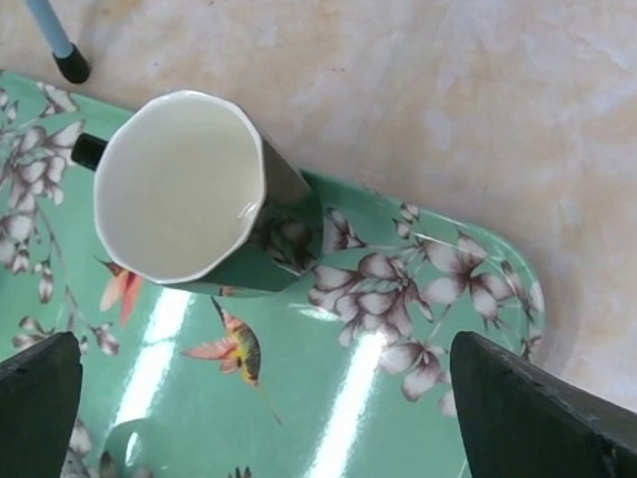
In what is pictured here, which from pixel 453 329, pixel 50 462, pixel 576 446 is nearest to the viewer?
pixel 576 446

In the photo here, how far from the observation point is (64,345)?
0.130 metres

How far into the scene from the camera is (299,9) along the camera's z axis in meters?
0.393

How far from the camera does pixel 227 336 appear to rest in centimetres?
36.4

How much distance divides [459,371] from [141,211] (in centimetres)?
17.6

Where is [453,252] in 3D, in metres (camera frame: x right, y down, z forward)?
(0.070, 0.007, 0.331)

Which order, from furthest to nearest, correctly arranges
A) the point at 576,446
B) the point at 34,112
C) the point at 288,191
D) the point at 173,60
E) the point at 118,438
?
the point at 34,112 → the point at 173,60 → the point at 118,438 → the point at 288,191 → the point at 576,446

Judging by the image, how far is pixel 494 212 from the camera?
1.092 ft

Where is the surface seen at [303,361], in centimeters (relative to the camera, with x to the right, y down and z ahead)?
(-0.8, 6.8, 34.6)

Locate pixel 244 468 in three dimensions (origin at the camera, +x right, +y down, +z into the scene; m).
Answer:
(-0.042, 0.129, 0.346)

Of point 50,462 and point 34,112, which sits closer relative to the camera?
point 50,462

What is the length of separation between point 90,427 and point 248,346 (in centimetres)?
12.1

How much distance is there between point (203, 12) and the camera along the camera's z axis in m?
0.417

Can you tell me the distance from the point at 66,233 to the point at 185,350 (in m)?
0.125

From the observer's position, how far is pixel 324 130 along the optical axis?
0.373 m

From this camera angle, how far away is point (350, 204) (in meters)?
0.353

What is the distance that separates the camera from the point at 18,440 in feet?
0.341

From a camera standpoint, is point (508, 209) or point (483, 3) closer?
point (508, 209)

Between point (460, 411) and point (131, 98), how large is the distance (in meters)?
0.350

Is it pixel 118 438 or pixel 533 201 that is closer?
pixel 533 201

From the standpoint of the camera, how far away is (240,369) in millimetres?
357

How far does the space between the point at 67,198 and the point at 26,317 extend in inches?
3.39

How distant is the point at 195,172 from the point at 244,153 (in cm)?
2.9
